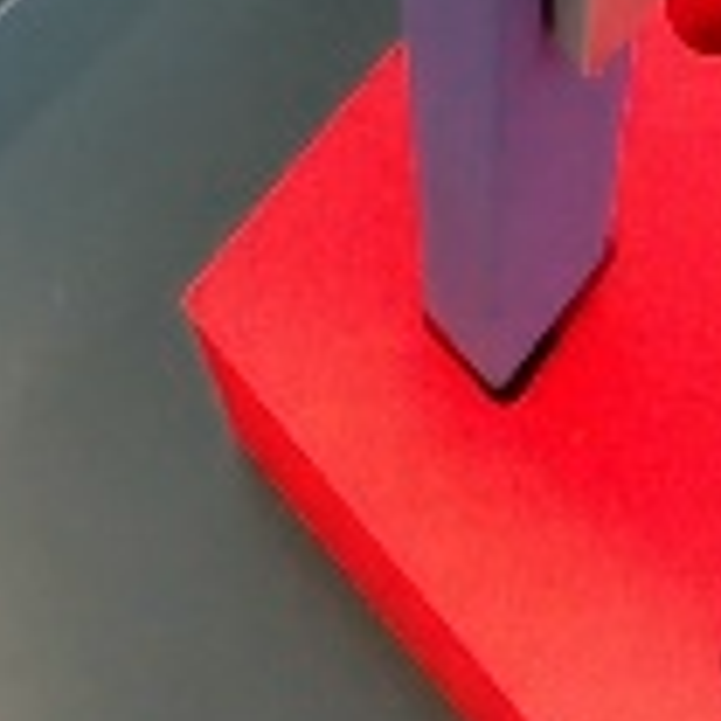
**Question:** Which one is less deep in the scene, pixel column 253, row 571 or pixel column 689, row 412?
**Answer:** pixel column 689, row 412

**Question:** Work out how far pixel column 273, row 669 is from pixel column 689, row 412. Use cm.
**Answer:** 9.8

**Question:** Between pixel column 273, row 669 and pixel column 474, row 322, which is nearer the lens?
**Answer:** pixel column 474, row 322

